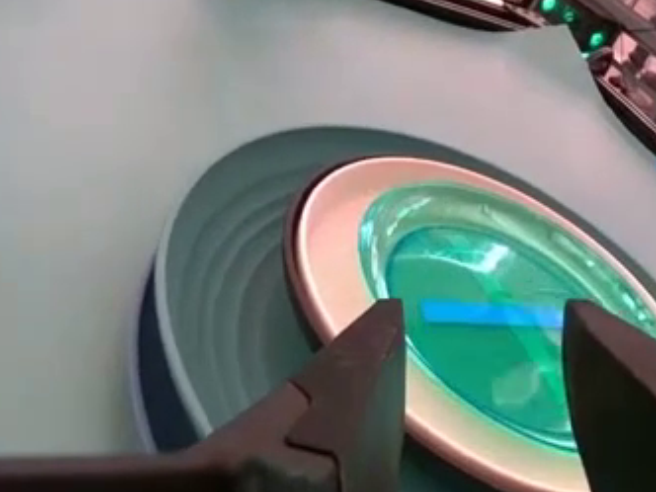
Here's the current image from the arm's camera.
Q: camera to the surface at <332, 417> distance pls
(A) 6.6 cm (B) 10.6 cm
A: A
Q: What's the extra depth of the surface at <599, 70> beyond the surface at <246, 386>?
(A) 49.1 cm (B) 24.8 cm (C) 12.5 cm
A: A
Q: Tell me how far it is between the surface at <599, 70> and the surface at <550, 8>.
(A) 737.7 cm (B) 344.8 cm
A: B
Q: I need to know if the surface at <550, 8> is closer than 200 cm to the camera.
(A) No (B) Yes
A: A
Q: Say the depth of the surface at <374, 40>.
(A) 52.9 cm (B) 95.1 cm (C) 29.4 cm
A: A
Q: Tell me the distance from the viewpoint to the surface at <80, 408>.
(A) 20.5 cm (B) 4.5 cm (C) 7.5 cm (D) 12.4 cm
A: A
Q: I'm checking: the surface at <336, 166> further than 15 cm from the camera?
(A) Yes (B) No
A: A
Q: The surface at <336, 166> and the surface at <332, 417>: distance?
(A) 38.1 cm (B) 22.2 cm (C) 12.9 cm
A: B
